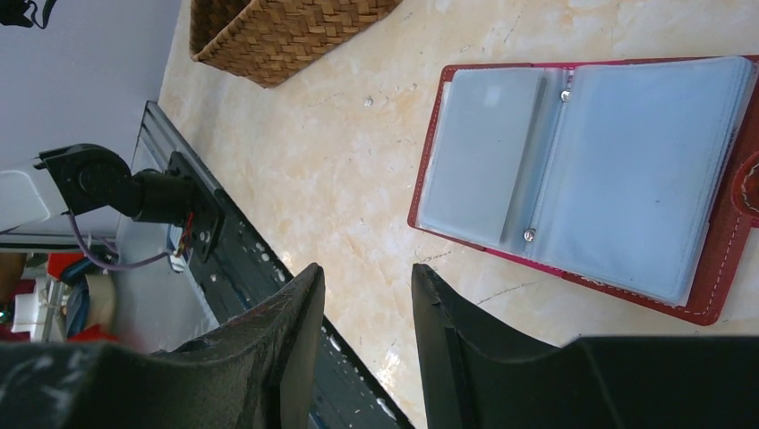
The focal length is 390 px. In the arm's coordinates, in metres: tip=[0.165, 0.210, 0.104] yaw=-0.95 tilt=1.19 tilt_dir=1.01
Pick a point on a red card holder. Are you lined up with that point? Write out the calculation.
Red card holder: pixel (720, 265)
Where the gripper would land if it went straight down: (487, 273)
Error right in the picture ≈ 0.099 m
Error up in the picture ≈ 0.001 m
Picture right, in the arm's axes = (cos(yaw), sin(yaw)) = (cos(-0.95), sin(-0.95)) = (0.582, -0.813)
Picture up, in the arm's axes = (-sin(yaw), cos(yaw)) = (0.813, 0.582)
Move = error right · picture right + error up · picture up = 0.099 · (0.582, -0.813) + 0.001 · (0.813, 0.582) = (0.058, -0.080) m
Goal = tip + move = (0.165, 0.210) + (0.058, -0.080) = (0.223, 0.130) m
Length of the move = √(0.058² + (-0.080)²) = 0.099 m
Lined up (within 0.02 m)? 0.099 ≥ 0.02, so no
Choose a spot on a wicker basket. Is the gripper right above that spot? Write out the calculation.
Wicker basket: pixel (260, 37)
Where the gripper would land if it went straight down: (487, 273)
Error right in the picture ≈ -0.154 m
Error up in the picture ≈ 0.187 m
Picture right, in the arm's axes = (cos(yaw), sin(yaw)) = (cos(-0.95), sin(-0.95)) = (0.582, -0.813)
Picture up, in the arm's axes = (-sin(yaw), cos(yaw)) = (0.813, 0.582)
Move = error right · picture right + error up · picture up = -0.154 · (0.582, -0.813) + 0.187 · (0.813, 0.582) = (0.062, 0.234) m
Goal = tip + move = (0.165, 0.210) + (0.062, 0.234) = (0.227, 0.444) m
Length of the move = √(0.062² + 0.234²) = 0.242 m
Lined up (within 0.02 m)? 0.242 ≥ 0.02, so no
